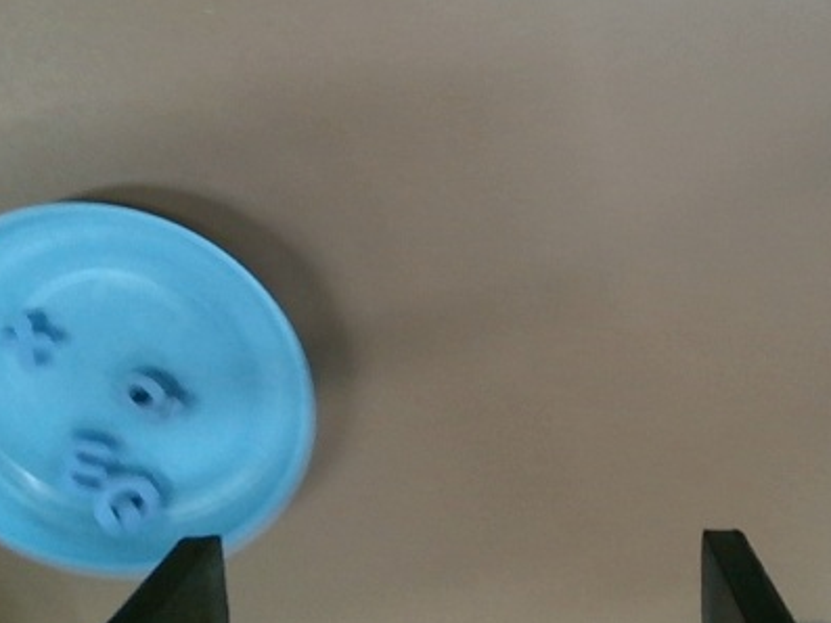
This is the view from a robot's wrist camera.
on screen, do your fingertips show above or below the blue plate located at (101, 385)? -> below
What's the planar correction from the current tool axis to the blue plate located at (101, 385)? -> left by 197mm and down by 36mm
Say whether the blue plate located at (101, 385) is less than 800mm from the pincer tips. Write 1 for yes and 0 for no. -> 1
